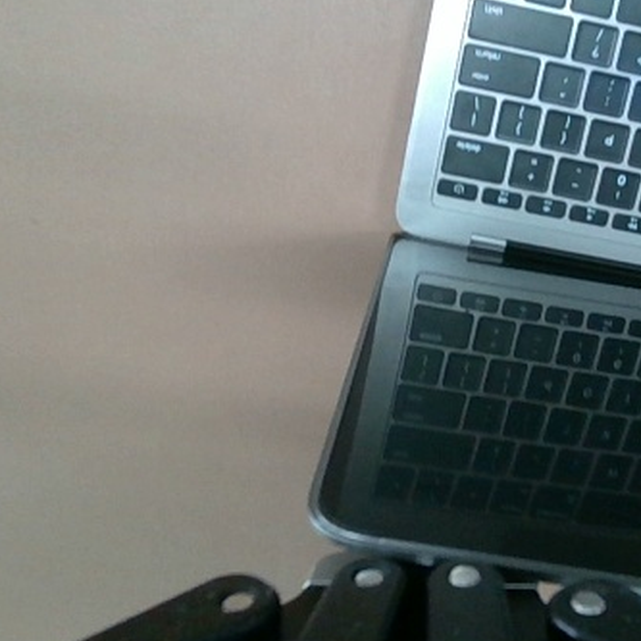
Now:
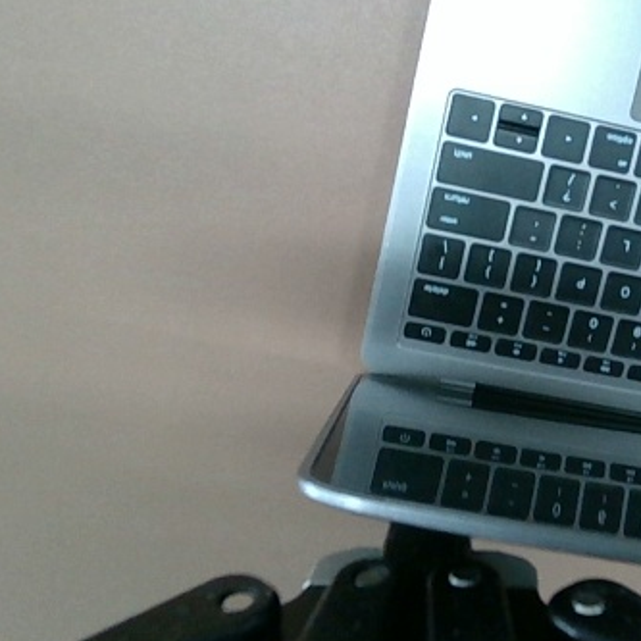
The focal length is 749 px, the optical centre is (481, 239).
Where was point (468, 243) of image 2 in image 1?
[499, 100]
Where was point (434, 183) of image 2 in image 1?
[465, 40]
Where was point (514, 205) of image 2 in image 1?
[544, 61]
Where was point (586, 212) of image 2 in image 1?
[614, 68]
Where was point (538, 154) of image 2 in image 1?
[567, 10]
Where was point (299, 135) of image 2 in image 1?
out of view
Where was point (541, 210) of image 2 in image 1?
[571, 66]
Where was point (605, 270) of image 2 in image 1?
[633, 127]
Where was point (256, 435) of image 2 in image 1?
[295, 295]
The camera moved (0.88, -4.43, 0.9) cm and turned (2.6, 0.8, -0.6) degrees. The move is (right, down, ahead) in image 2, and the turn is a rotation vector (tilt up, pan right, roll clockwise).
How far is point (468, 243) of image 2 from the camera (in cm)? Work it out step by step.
Same point in image 1: (499, 100)
Lens distortion: small
Corrected for the turn = (499, 100) rotated by (-2.6, -0.8, 0.6) degrees = (490, 135)
Disparity in y = 135 - 243 = -108 px
Pixels from centre = 135 - 239 = -104 px
Depth = (focal length × move down - pixels from centre × move ahead) / disparity = (749 × (-4.43) - (-104) × 0.9) / (-108) = (-3318.07 - (-93.6)) / (-108) = -3224.47 / (-108) = 29.9 cm
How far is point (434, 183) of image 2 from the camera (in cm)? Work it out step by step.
Same point in image 1: (465, 40)
Lens distortion: small
Corrected for the turn = (465, 40) rotated by (-2.6, -0.8, 0.6) degrees = (457, 76)
Disparity in y = 76 - 183 = -107 px
Pixels from centre = 76 - 239 = -163 px
Depth = (focal length × move down - pixels from centre × move ahead) / disparity = (749 × (-4.43) - (-163) × 0.9) / (-107) = (-3318.07 - (-146.7)) / (-107) = -3171.37 / (-107) = 29.6 cm
